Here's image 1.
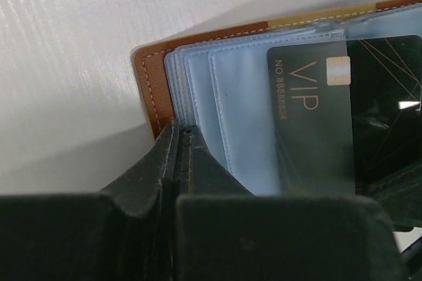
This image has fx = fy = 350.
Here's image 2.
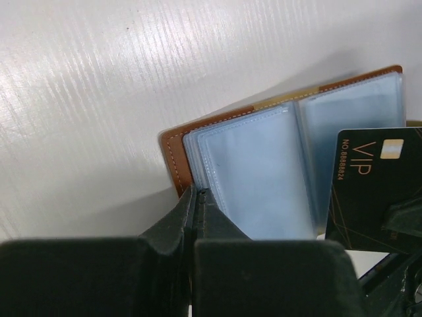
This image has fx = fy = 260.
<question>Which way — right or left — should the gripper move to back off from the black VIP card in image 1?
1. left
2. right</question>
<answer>1.</answer>
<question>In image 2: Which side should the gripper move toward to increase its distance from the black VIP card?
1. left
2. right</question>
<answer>1.</answer>
